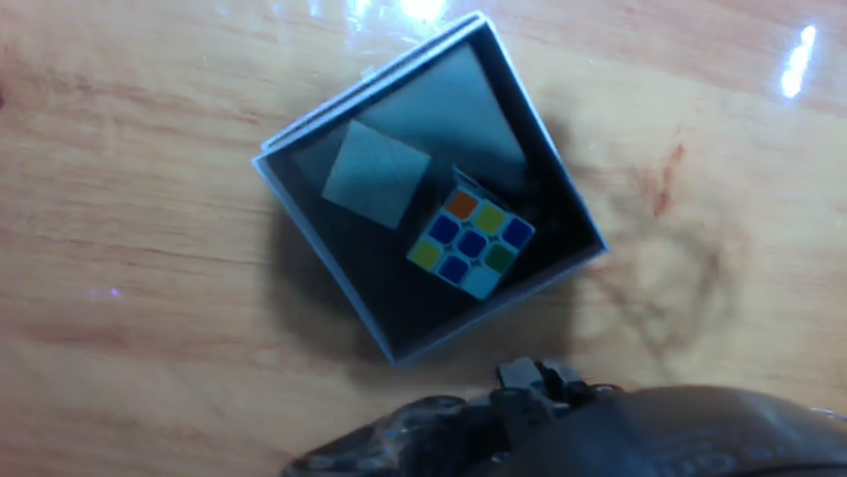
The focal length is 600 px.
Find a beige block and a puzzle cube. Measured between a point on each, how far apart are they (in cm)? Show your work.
Beige block: pixel (377, 172), depth ≈ 34.5 cm
Puzzle cube: pixel (469, 241), depth ≈ 35.1 cm
Difference in the image plane ≈ 6.6 cm
Depth difference = 35.1 - 34.5 = 0.6 cm
Distance = sqrt(difference in the image plane^2 + depth difference^2) = sqrt(6.6^2 + 0.6^2) = 6.6 cm
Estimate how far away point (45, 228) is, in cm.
40.0
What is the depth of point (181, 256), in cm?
41.2
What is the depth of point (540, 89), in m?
0.394
